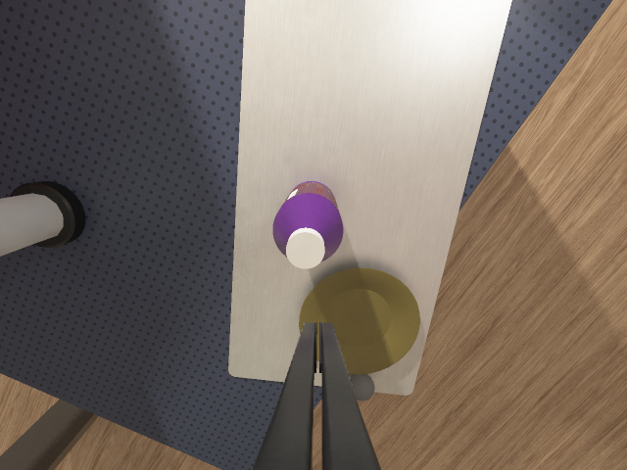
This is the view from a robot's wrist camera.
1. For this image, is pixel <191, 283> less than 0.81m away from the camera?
Yes.
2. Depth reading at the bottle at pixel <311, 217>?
Around 0.259m.
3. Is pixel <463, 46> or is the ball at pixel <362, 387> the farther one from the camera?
It would be the ball at pixel <362, 387>.
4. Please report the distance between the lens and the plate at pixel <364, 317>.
It's 0.458m away.
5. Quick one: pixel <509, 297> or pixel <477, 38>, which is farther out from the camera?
That's pixel <509, 297>.
